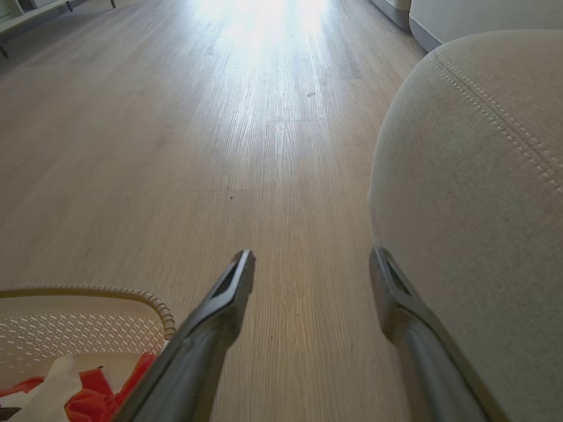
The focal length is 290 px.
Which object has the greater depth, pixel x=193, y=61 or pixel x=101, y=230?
pixel x=193, y=61
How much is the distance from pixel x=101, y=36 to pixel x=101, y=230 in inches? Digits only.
60
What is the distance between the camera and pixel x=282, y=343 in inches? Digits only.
17
